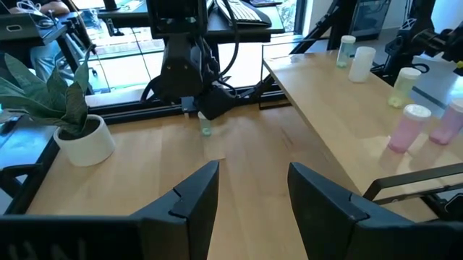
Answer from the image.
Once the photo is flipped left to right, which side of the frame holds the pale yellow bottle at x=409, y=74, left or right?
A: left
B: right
A
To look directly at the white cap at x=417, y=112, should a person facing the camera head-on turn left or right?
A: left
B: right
A
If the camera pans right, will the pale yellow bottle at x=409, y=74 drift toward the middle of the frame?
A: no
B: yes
B
